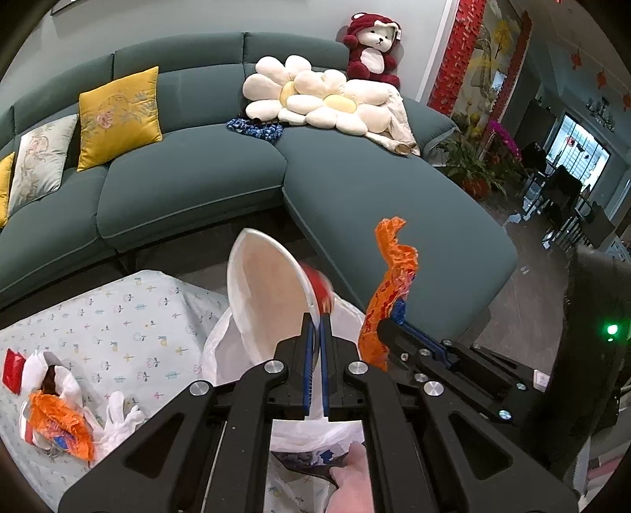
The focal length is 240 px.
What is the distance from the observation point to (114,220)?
553 mm

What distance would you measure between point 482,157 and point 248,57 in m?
2.432

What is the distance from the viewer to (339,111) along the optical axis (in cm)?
104.3

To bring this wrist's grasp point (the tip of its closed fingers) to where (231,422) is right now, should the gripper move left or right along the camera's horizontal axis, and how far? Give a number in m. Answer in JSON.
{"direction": "left", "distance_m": 0.024}

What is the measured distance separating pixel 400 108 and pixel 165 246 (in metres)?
1.310

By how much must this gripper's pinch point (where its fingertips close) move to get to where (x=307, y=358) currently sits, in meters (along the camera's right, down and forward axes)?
(-0.003, 0.005, -0.042)

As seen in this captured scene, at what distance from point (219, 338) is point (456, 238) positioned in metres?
0.700

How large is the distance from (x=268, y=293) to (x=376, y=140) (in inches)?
40.02

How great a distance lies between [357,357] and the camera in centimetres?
9.1

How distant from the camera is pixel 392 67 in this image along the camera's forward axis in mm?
1248

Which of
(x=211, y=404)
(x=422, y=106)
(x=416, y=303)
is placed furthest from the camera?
(x=422, y=106)

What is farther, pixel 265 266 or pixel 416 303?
pixel 416 303

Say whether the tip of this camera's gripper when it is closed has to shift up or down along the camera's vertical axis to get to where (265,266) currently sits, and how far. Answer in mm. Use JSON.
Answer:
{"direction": "up", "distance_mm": 29}

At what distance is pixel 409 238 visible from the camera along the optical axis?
2.034 ft

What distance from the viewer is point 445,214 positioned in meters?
0.730

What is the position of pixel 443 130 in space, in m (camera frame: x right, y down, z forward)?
(0.702, -0.694, 1.081)

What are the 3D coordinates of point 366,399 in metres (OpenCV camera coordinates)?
(0.016, 0.045, 0.066)

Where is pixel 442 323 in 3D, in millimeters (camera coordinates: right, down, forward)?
(295, 158, 501)

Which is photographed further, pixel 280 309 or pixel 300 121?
pixel 300 121

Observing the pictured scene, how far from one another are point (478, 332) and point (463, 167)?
103.6cm

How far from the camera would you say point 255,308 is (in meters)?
0.159

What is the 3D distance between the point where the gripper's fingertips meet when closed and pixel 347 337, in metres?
0.286

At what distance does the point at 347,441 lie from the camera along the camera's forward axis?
43.3cm

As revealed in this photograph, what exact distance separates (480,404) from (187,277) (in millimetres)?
993

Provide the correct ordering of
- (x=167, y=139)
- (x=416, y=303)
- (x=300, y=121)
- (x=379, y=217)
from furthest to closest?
(x=300, y=121)
(x=167, y=139)
(x=379, y=217)
(x=416, y=303)

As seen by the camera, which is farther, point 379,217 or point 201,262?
point 201,262

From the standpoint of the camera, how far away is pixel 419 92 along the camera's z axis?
1.202 meters
